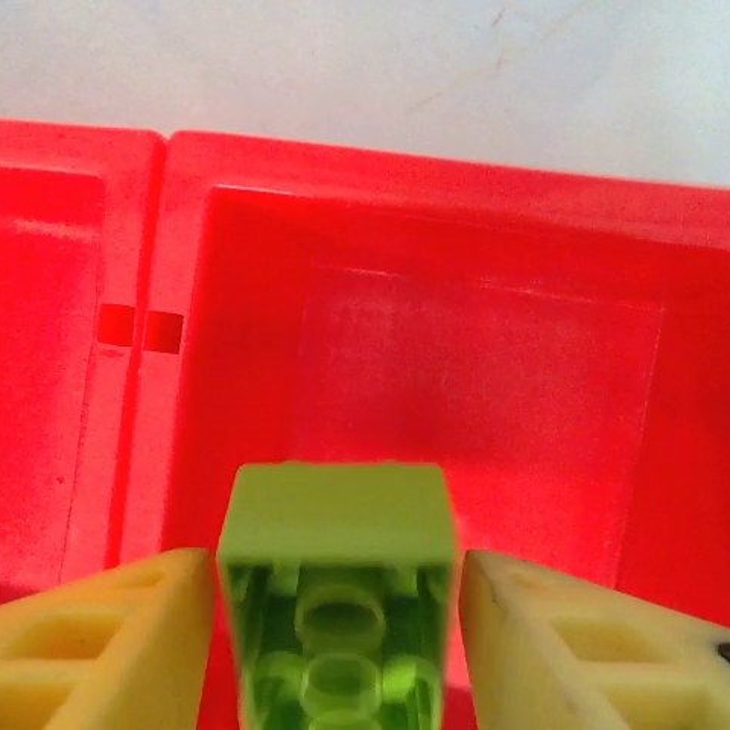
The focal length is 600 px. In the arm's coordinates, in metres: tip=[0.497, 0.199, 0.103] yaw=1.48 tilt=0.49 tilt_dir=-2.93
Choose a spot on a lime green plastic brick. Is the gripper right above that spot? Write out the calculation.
Lime green plastic brick: pixel (336, 533)
Where the gripper would land: (338, 578)
Gap right in the picture: about 0.002 m
Gap up in the picture: about 0.011 m
Picture right, in the arm's axes = (cos(yaw), sin(yaw)) = (cos(1.48), sin(1.48)) = (0.091, 0.996)
Picture up, in the arm's axes = (-sin(yaw), cos(yaw)) = (-0.996, 0.091)
Move = gap right * picture right + gap up * picture up = 0.002 * (0.091, 0.996) + 0.011 * (-0.996, 0.091) = (-0.011, 0.003) m
Goal = tip + move = (0.497, 0.199) + (-0.011, 0.003) = (0.486, 0.202) m
Distance to move = sqrt((-0.011)^2 + 0.003^2) = 0.011 m
Lined up (within 0.02 m)? 0.011 < 0.02, so yes
